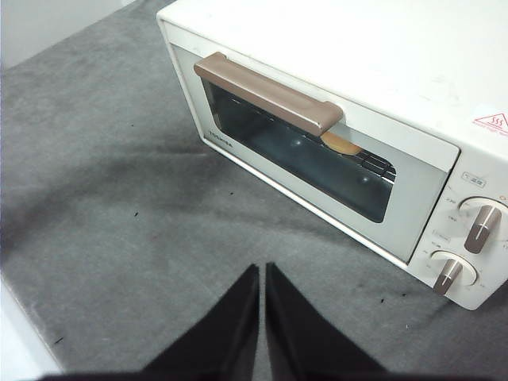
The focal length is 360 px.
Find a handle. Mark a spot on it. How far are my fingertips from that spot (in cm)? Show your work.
Where the fingertips would meet: at (263, 275), depth ≈ 12.3 cm
Handle: at (313, 115), depth ≈ 24.9 cm
Forward = object depth - fingertip depth = 24.9 - 12.3 = 12.6 cm
Right of the fingertips ≈ 3.6 cm
Down from the fingertips ≈ -8.1 cm
Distance = √(forward² + right² + down²) = √(12.6² + 3.6² + (-8.1)²) = 15.4 cm
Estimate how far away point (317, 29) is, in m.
0.289
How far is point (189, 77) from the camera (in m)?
0.401
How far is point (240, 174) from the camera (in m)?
0.481
